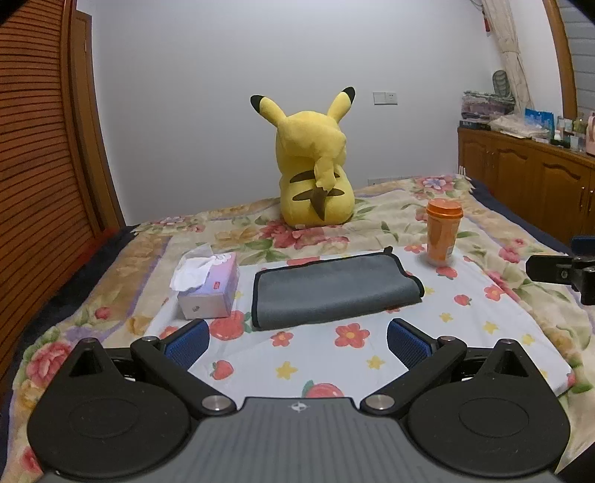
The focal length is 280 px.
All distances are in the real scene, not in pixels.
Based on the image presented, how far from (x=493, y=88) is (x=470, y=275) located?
2.076 meters

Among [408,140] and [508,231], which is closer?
[508,231]

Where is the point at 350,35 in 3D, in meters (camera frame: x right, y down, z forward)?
(0.325, -1.457, 1.358)

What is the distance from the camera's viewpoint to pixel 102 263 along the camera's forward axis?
0.685 meters

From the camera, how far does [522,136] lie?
1.077 metres

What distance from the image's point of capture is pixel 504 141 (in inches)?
48.40

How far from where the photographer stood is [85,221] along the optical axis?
74.2 cm

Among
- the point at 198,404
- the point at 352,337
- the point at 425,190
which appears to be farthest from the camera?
the point at 425,190

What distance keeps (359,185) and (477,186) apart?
3.138 ft

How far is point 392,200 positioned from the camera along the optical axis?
976 mm

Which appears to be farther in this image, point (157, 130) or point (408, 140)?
point (408, 140)

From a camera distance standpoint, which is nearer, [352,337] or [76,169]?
[352,337]

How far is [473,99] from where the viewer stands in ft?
4.637

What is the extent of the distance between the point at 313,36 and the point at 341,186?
4.283 feet

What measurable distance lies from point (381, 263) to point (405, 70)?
1675mm

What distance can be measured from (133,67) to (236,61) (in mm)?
738

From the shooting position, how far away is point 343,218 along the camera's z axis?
2.777 ft

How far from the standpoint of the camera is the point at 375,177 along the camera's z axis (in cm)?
185.1

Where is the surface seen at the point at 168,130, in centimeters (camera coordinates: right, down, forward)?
(-87.8, -84.5, 154.3)

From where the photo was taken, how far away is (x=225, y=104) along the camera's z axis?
152.0 centimetres

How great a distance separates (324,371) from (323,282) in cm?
21.0

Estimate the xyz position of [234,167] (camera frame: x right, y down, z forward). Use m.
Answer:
(-0.439, -0.595, 1.721)

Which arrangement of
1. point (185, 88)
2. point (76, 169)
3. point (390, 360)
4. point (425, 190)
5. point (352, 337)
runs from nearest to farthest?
point (390, 360) → point (352, 337) → point (76, 169) → point (425, 190) → point (185, 88)
